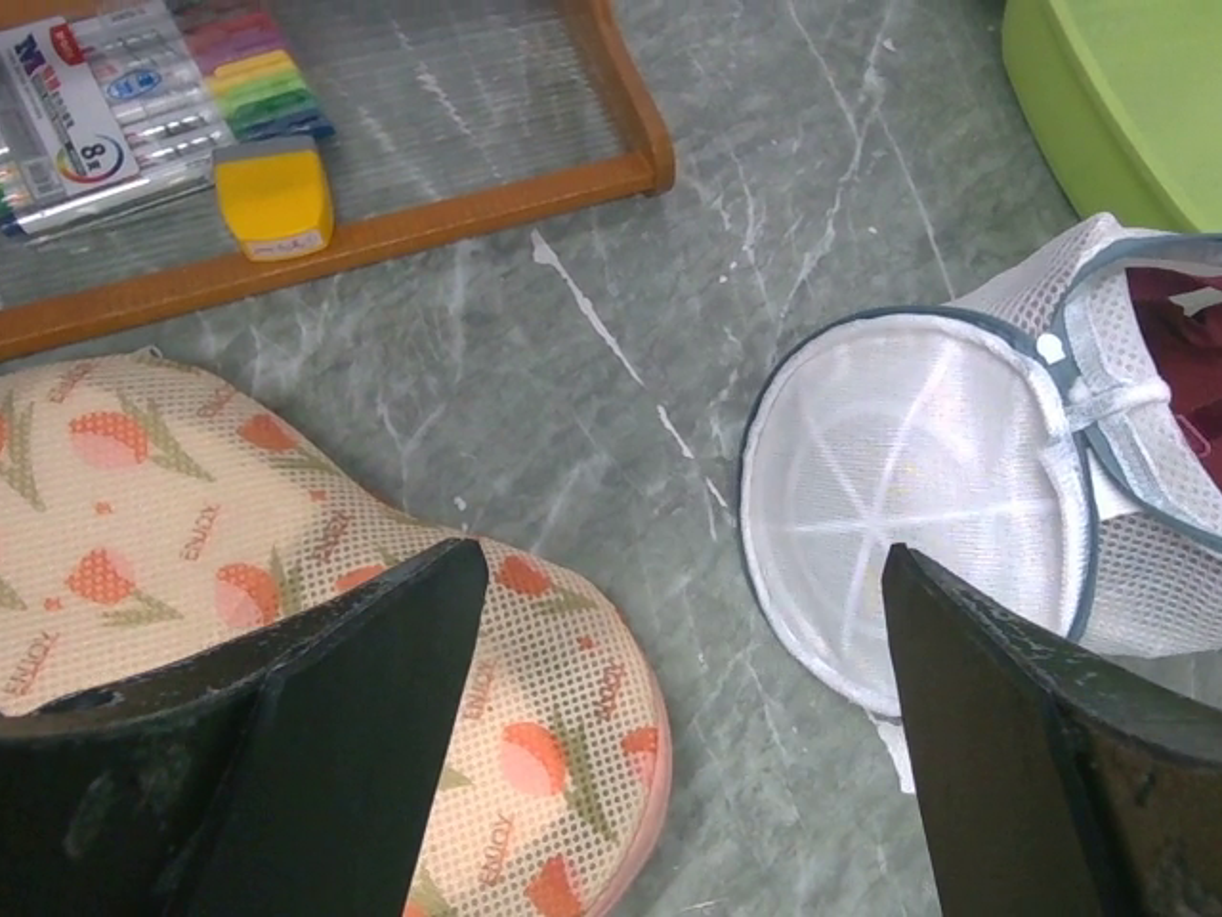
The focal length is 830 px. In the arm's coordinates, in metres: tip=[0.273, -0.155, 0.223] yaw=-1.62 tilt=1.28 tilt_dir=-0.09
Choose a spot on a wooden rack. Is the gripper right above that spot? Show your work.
Wooden rack: pixel (463, 209)
Going straight down, the gripper lands at: (625, 684)
Offset right in the picture ≈ -0.089 m
Offset up in the picture ≈ 0.218 m
Picture right, in the arm's axes = (cos(yaw), sin(yaw)) = (cos(-1.62), sin(-1.62)) = (-0.049, -0.999)
Picture up, in the arm's axes = (-sin(yaw), cos(yaw)) = (0.999, -0.049)
Move = offset right × picture right + offset up × picture up = -0.089 × (-0.049, -0.999) + 0.218 × (0.999, -0.049) = (0.222, 0.078) m
Goal = tip + move = (0.273, -0.155) + (0.222, 0.078) = (0.495, -0.077) m
Length of the move = √(0.222² + 0.078²) = 0.235 m
Lined up (within 0.02 m)? 0.235 ≥ 0.02, so no
